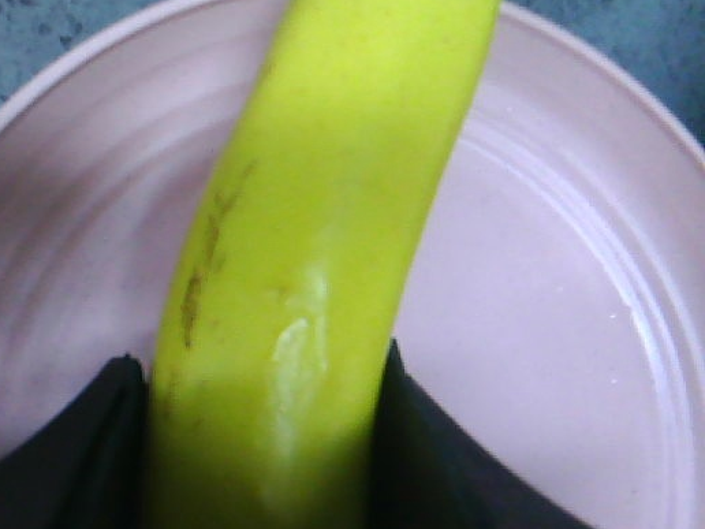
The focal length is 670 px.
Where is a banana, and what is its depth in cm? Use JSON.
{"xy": [287, 286], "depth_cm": 10.3}
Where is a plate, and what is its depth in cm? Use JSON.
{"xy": [551, 327], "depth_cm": 16.6}
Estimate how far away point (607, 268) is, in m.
0.169
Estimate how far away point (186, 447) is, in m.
0.104
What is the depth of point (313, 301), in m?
0.103
